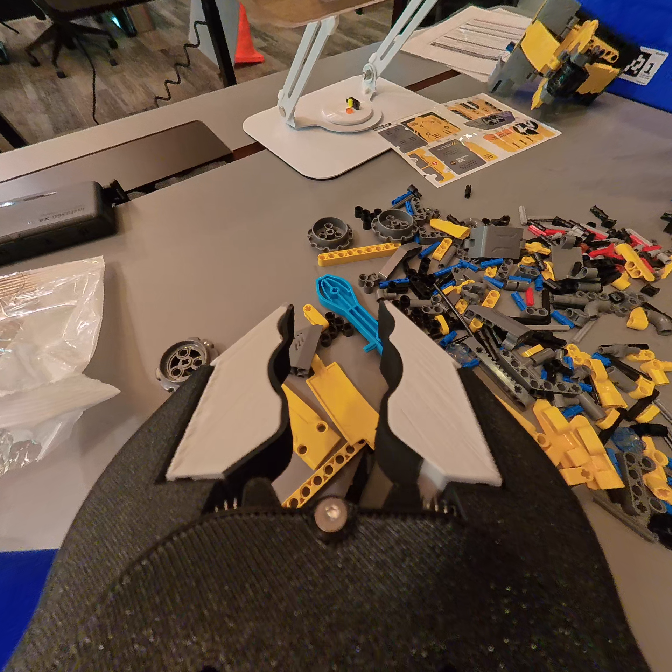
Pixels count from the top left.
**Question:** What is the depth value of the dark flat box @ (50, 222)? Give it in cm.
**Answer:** 23.5

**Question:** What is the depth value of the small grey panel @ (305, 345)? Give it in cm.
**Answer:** 18.6

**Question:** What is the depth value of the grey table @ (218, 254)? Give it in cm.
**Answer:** 24.6

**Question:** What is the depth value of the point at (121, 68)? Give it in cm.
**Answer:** 222.6

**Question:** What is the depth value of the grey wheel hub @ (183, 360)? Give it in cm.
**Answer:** 18.5

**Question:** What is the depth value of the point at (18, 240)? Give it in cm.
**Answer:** 23.0

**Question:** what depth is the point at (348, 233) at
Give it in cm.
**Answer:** 24.2

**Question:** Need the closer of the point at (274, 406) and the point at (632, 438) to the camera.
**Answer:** point at (274, 406)

